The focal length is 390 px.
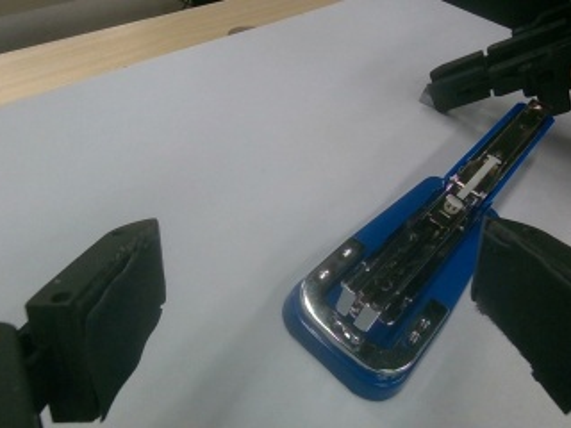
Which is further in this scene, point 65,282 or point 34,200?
point 34,200

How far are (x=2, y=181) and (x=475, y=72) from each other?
0.999 feet

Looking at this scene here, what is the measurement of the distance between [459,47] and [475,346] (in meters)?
0.336

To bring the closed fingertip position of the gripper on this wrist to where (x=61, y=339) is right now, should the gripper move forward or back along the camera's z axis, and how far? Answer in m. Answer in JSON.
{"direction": "back", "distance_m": 0.050}

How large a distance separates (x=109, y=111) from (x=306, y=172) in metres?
0.130

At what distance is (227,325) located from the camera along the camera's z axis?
162 millimetres

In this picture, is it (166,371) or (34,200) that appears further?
(34,200)

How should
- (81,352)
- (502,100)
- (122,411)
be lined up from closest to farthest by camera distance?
(81,352)
(122,411)
(502,100)

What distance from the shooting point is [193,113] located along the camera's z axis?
0.255m

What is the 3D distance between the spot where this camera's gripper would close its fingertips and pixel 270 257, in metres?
0.077

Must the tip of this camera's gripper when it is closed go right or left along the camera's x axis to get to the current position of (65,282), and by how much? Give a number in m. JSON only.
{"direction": "left", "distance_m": 0.048}

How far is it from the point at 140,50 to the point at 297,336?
0.298 meters

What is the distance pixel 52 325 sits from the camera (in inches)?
2.46

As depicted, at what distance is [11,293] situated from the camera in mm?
156

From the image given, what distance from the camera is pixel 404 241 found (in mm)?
171

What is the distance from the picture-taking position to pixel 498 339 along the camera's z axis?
17.7 cm

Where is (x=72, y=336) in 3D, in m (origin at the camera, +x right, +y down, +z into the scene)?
(-0.035, 0.020, 0.063)

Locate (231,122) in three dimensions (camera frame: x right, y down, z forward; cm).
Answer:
(-3.6, -6.0, 25.4)

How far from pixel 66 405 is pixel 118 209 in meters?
0.139

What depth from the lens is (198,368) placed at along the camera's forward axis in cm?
14.9

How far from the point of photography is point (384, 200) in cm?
22.8

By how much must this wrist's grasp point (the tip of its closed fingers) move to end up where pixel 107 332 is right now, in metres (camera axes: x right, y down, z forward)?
(-0.041, 0.015, -0.042)

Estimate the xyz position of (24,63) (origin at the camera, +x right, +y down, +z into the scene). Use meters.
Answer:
(-0.206, -0.119, 0.301)

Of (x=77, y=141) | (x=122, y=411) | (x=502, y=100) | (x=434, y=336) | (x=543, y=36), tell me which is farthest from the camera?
(x=502, y=100)

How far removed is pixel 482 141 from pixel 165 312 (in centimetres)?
19.6

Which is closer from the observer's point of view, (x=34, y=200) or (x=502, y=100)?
(x=34, y=200)

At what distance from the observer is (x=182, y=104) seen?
0.260 meters
